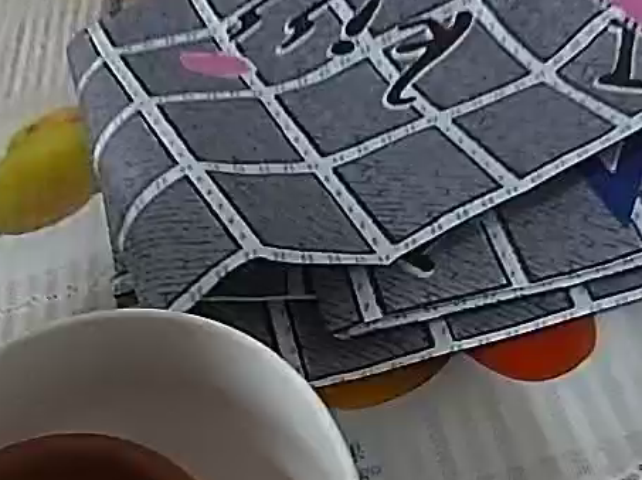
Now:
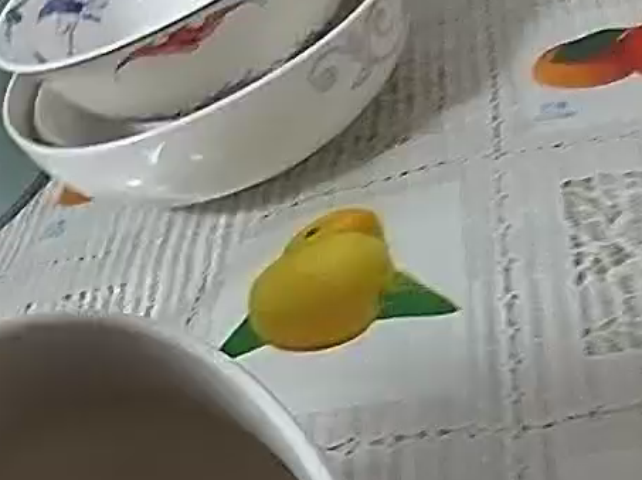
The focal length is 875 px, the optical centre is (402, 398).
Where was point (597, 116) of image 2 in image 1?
out of view
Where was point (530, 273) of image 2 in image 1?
out of view
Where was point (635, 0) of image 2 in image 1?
out of view
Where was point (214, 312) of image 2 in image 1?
out of view
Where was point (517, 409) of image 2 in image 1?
out of view
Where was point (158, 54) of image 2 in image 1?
out of view
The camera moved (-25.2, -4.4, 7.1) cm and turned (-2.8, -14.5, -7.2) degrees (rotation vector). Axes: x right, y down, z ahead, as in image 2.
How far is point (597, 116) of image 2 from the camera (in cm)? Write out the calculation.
Same point in image 1: out of view, so can't triangulate
Depth ≈ 33.4 cm
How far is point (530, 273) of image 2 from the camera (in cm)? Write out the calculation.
Same point in image 1: out of view, so can't triangulate
Depth ≈ 29.9 cm
